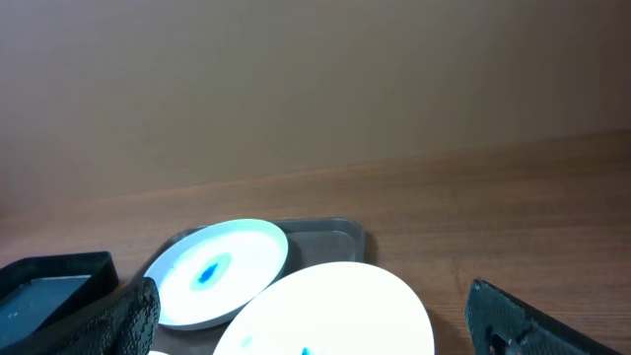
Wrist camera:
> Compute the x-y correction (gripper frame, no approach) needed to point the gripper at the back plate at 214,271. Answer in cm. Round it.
left 13, down 21
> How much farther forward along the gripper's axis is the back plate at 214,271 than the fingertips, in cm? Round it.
25
